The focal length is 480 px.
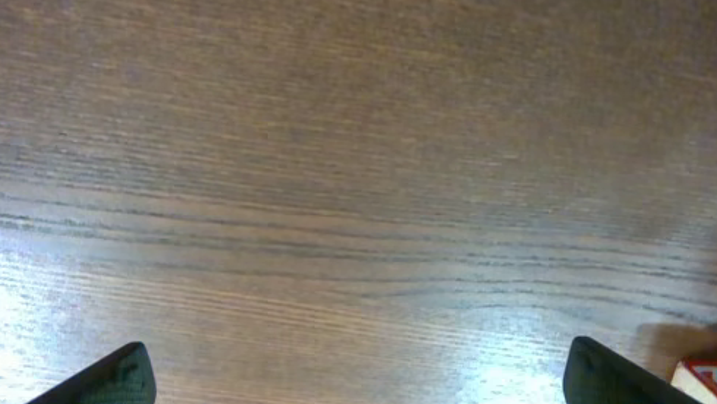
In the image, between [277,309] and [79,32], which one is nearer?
[79,32]

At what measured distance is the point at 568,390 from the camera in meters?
0.095

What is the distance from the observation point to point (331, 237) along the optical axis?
0.188 meters

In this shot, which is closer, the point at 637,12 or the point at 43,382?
the point at 637,12

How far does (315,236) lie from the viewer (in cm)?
18.8

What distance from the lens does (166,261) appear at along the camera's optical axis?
0.619ft

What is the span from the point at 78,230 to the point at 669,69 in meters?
0.231

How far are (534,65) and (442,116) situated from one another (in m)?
0.037

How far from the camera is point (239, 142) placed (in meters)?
0.175

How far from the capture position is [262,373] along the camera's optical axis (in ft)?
0.681

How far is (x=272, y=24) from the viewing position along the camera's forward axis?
16.2cm

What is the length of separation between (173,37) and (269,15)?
0.112 feet

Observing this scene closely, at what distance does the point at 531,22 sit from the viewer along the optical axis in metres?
0.165

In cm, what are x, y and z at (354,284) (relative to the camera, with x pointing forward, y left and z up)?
(19.5, 0.2, -3.4)

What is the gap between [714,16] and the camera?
0.546 feet

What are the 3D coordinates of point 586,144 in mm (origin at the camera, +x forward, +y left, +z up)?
(180, -87, 22)

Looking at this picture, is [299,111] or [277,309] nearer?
[299,111]

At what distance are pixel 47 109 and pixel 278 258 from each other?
0.324 ft

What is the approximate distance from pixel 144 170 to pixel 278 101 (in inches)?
2.24

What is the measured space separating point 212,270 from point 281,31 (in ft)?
0.314

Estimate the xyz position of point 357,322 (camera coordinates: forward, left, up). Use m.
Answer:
(0.201, 0.000, -0.051)
